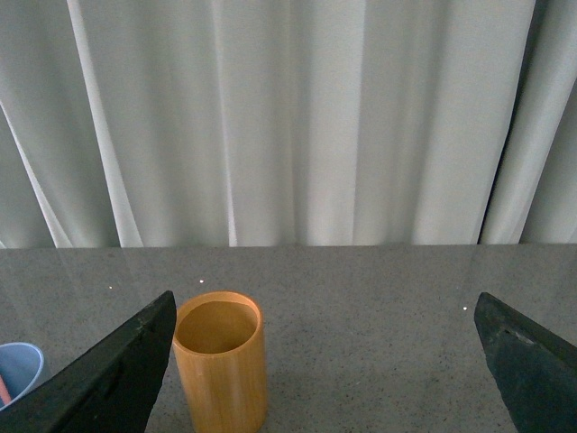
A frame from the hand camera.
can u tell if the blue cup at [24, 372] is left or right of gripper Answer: Hmm, left.
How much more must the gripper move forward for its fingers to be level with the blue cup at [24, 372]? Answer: 0.144 meters in the pointing direction.
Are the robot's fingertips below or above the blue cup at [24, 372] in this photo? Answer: The robot's fingertips appear above the blue cup at [24, 372] in the photo.
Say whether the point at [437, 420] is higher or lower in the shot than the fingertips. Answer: The point at [437, 420] is lower in the shot.
